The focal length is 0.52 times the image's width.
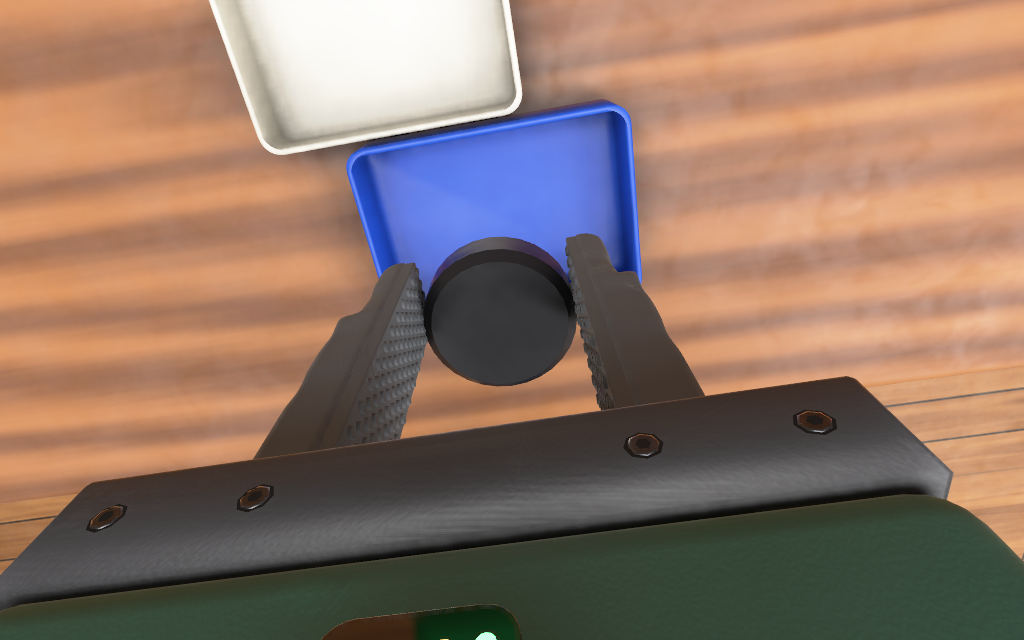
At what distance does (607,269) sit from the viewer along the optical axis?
0.147m

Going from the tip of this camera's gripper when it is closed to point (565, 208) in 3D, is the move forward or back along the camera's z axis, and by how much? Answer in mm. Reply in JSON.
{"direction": "forward", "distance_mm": 126}

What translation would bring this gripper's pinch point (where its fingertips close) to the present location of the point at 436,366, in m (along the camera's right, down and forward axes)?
(-0.044, 0.043, 0.175)

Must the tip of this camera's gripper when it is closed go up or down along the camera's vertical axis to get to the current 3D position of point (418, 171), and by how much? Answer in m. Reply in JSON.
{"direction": "up", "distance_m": 0.069}

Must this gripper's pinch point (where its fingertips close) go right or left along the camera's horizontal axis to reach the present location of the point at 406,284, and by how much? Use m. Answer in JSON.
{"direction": "left", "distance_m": 0.026}

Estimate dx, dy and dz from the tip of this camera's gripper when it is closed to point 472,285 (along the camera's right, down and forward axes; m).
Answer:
(-0.007, 0.002, -0.016)

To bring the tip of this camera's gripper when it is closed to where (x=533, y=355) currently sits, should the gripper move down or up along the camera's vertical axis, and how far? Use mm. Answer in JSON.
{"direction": "down", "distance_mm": 24}

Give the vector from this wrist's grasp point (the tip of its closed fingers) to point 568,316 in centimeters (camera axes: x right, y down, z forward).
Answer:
(2.3, 1.2, -1.1)

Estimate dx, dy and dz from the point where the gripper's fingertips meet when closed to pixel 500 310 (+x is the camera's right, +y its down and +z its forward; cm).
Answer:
(0.2, 1.0, -1.2)

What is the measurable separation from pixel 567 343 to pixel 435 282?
0.047m

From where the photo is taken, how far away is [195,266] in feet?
1.072

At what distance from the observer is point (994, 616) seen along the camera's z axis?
0.141 ft

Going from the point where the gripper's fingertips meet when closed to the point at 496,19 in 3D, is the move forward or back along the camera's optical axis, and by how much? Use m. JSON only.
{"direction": "forward", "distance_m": 0.083}

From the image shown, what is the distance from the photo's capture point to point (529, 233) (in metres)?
0.317

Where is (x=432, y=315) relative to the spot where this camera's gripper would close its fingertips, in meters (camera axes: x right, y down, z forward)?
(-0.020, 0.011, -0.011)

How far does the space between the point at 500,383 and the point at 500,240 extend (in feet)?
0.158

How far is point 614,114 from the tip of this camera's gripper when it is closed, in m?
0.148

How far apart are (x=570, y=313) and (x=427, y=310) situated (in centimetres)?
4.6

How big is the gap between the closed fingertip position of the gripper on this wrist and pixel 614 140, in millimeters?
148

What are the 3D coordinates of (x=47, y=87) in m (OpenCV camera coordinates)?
(-0.239, -0.120, 0.282)
